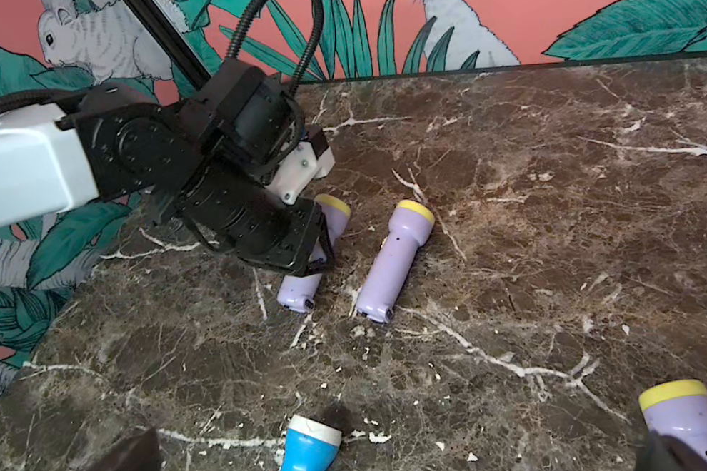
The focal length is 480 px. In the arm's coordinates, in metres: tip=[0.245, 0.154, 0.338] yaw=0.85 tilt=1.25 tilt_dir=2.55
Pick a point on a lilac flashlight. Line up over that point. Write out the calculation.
Lilac flashlight: pixel (413, 220)
Where the gripper would land: below the image
Gap right in the image ≈ -0.088 m
Gap up in the image ≈ 0.298 m
Image right, in the arm's axes = (cos(yaw), sin(yaw)) = (cos(0.85), sin(0.85)) = (0.660, 0.751)
Image up, in the arm's axes = (-sin(yaw), cos(yaw)) = (-0.751, 0.660)
Move = gap right × image right + gap up × image up = -0.088 × (0.660, 0.751) + 0.298 × (-0.751, 0.660) = (-0.282, 0.131) m
Goal = tip + move = (0.245, 0.154) + (-0.282, 0.131) = (-0.037, 0.285) m
Length of the move = √((-0.282)² + 0.131²) = 0.311 m
Lined up before moving (within 0.02 m)? 0.311 ≥ 0.02, so no
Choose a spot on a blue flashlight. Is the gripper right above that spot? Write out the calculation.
Blue flashlight: pixel (313, 441)
Where the gripper would land: below the image
Gap right in the image ≈ -0.182 m
Gap up in the image ≈ 0.105 m
Image right, in the arm's axes = (cos(yaw), sin(yaw)) = (cos(0.85), sin(0.85)) = (0.660, 0.751)
Image up, in the arm's axes = (-sin(yaw), cos(yaw)) = (-0.751, 0.660)
Move = gap right × image right + gap up × image up = -0.182 × (0.660, 0.751) + 0.105 × (-0.751, 0.660) = (-0.199, -0.067) m
Goal = tip + move = (0.245, 0.154) + (-0.199, -0.067) = (0.046, 0.087) m
Length of the move = √((-0.199)² + (-0.067)²) = 0.210 m
Lined up (within 0.02 m)? 0.210 ≥ 0.02, so no
